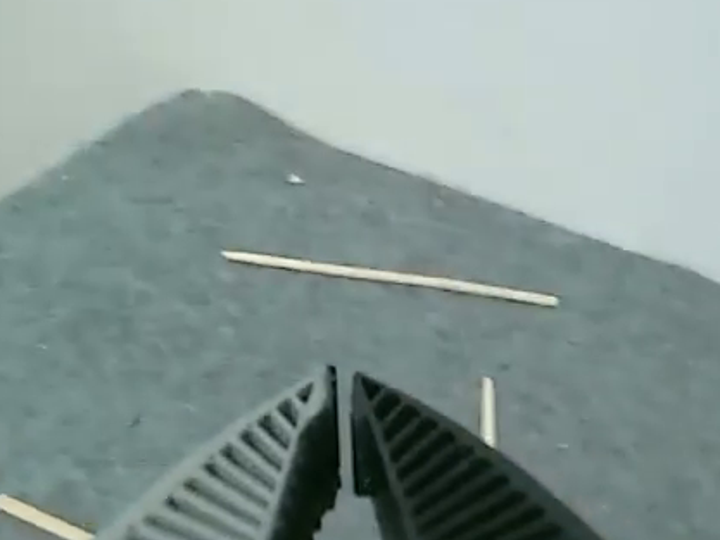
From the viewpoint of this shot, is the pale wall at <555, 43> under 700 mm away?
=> yes
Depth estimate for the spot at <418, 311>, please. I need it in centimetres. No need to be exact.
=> 41
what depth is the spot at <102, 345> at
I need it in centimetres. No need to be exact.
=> 39
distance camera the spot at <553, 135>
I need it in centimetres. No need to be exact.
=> 43
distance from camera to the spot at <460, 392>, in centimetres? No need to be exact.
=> 36
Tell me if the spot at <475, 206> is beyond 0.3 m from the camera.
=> yes
